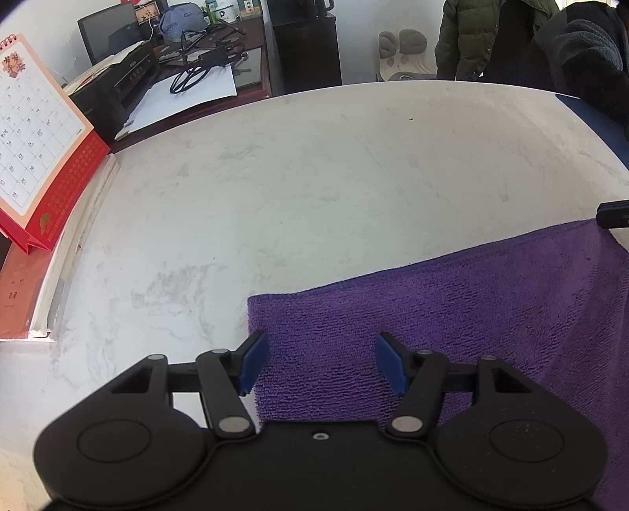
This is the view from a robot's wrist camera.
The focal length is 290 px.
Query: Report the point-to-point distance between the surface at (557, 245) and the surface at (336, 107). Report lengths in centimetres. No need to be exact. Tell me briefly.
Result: roughly 29 centimeters
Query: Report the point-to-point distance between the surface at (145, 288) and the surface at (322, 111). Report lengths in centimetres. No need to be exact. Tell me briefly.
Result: roughly 27 centimeters
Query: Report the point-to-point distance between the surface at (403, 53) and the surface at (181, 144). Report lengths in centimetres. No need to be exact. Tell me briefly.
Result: roughly 170 centimeters
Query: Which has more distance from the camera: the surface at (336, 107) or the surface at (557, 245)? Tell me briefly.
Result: The farther one is the surface at (336, 107).
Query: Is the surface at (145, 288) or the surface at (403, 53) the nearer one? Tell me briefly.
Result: Should be the surface at (145, 288).
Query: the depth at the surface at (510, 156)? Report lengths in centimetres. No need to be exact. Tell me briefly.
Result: Approximately 25 centimeters.
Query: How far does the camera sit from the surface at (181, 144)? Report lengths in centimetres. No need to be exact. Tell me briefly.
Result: It's roughly 33 centimeters from the lens.
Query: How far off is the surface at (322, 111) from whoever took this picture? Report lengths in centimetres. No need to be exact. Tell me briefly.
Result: I'd estimate 32 centimeters.
